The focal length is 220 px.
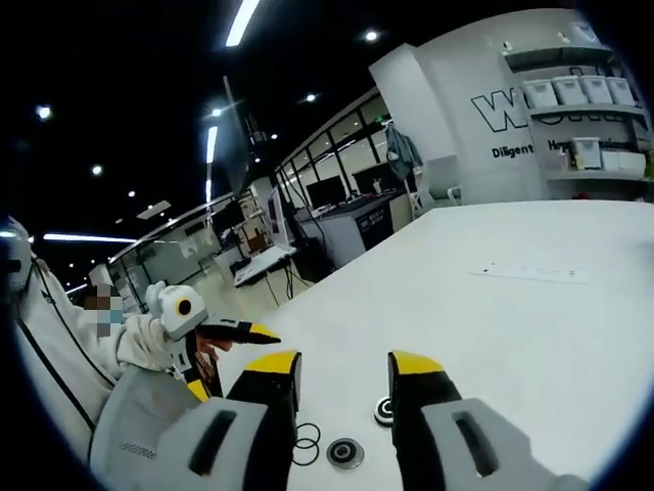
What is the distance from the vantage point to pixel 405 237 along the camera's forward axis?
2.704 feet

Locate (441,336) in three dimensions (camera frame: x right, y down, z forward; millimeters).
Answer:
(171, 140, 309)

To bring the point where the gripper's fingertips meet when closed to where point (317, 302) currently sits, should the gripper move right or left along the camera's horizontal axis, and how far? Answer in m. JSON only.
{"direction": "left", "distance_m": 0.063}

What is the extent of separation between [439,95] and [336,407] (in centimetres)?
269.5

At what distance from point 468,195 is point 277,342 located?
1.275 meters

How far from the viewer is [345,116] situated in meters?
3.567

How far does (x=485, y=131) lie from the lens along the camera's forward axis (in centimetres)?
166.5

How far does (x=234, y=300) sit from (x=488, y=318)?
3.452 metres

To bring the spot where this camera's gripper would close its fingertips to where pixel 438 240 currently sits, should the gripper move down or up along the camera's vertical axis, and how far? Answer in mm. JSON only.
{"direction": "up", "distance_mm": 96}

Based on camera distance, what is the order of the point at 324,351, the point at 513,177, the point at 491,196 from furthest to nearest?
the point at 491,196, the point at 513,177, the point at 324,351

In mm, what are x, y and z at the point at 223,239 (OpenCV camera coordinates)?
(-2152, -209, 3634)

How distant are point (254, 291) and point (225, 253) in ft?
3.598

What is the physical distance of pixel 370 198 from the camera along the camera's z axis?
251.8 centimetres

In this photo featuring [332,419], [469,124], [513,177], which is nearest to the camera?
[332,419]

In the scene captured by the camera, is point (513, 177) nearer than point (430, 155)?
Yes

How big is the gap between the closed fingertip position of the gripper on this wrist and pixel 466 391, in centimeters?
20.8

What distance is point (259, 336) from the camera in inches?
10.95

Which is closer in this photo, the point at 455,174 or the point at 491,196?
the point at 491,196

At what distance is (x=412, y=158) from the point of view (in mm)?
2189

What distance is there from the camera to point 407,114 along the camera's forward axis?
6.781 ft

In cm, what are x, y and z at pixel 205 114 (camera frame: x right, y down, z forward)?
(-188.7, -195.2, 218.3)

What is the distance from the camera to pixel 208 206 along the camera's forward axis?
467.8 centimetres

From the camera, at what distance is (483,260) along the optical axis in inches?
17.74

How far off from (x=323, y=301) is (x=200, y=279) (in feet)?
16.537

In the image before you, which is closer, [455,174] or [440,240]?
[440,240]

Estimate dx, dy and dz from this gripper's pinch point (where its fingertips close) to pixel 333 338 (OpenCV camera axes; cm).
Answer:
(-1.4, 11.5, 28.9)

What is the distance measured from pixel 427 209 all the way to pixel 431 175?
41.6 centimetres
